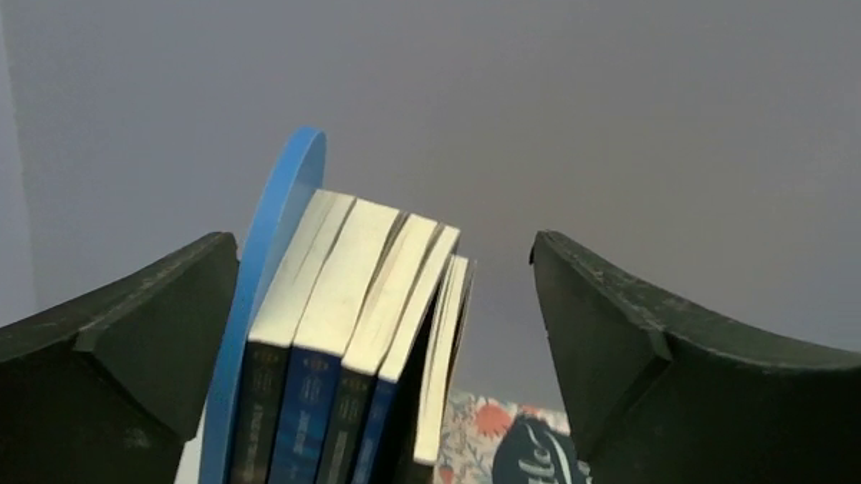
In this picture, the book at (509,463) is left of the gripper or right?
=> right
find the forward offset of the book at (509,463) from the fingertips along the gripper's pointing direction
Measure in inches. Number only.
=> 0.3
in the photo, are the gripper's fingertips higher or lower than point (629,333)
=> higher
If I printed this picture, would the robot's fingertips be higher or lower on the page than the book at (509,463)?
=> higher
